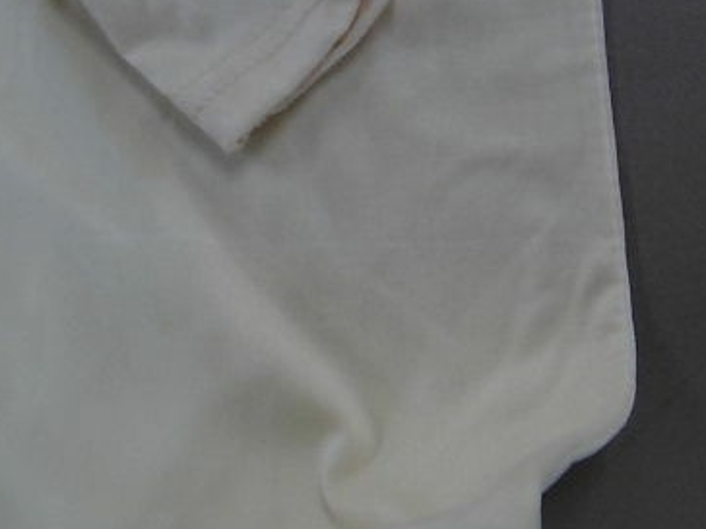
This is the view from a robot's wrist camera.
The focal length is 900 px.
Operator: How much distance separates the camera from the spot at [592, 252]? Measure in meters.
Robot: 0.213 meters.
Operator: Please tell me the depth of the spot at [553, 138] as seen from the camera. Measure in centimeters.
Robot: 21.3 centimeters.
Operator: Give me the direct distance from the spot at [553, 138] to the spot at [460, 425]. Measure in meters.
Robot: 0.074 meters.
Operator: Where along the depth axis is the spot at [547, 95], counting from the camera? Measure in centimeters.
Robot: 21.3 centimeters.
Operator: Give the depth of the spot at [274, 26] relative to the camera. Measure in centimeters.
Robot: 22.1 centimeters.
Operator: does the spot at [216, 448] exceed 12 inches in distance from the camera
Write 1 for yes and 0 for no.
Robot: 0
